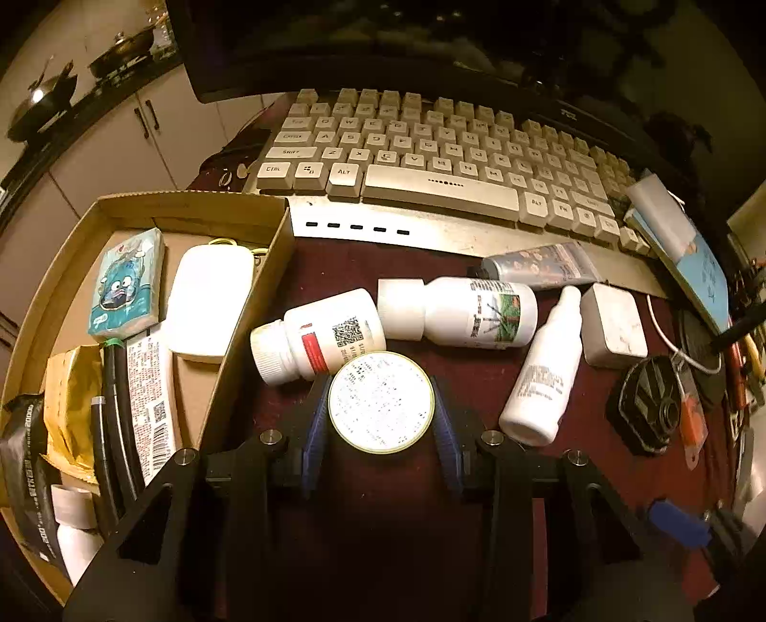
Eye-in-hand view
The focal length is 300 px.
1. Is the 2 centimetres finger gap wide enough to fit the round yellow-rimmed tin at (381, 403)?
Nope
2. The white pill bottle at (318, 337) needs to end up where the round yellow-rimmed tin at (381, 403) is; how far left/right, up/down and forward/back should it go by the camera's axes?
2.5 centimetres right; 2.2 centimetres down; 1.5 centimetres back
